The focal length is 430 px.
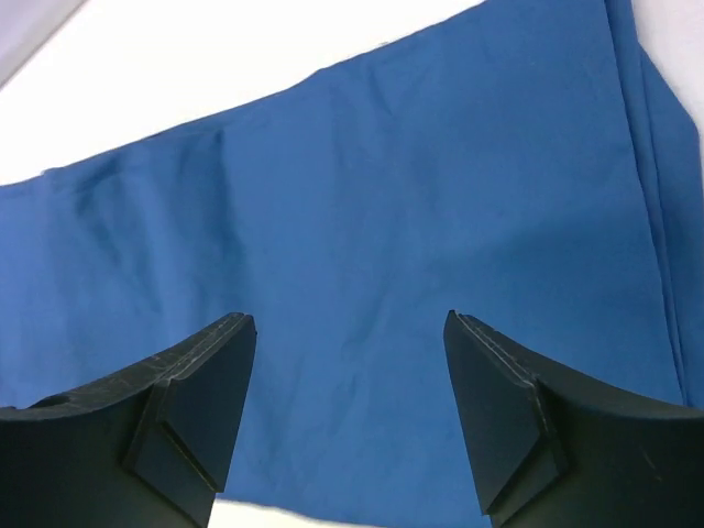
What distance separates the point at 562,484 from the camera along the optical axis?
69 millimetres

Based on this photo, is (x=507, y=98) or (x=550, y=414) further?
(x=507, y=98)

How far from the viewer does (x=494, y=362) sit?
0.100 m

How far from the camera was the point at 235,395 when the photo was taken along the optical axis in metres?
0.130

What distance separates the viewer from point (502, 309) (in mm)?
241

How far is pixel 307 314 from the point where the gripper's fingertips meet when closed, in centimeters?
16.2

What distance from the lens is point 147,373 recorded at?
0.290 feet

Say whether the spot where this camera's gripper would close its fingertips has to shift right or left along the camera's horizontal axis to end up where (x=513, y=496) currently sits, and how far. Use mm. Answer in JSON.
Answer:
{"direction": "right", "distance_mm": 37}

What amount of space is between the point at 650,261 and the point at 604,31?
11.0cm

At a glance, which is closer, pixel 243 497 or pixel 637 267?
pixel 637 267

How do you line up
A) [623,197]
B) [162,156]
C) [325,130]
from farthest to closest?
[162,156] → [325,130] → [623,197]

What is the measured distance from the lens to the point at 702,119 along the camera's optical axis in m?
0.189

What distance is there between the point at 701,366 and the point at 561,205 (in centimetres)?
9.8

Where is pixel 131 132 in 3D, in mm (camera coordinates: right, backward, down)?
(-189, -372, -113)

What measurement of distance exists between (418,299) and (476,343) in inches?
5.95

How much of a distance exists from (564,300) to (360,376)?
0.139 m

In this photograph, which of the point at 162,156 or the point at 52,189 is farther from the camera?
the point at 52,189

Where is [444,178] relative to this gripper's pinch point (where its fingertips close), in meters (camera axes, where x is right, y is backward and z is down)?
(0.057, -0.097, -0.066)

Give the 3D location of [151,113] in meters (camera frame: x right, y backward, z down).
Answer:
(-0.165, -0.356, -0.123)

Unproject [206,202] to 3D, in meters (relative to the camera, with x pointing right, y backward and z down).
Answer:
(-0.113, -0.340, -0.047)

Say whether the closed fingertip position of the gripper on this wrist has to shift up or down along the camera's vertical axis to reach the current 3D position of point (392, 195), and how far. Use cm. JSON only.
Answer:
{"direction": "up", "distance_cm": 5.9}

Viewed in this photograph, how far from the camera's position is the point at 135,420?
0.071 metres

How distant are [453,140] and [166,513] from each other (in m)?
0.217

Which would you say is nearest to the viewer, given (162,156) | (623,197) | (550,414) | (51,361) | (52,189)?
(550,414)

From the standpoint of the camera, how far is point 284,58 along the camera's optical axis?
28.7 cm

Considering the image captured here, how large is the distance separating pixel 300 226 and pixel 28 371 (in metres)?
0.430

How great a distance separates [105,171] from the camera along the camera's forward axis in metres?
0.397
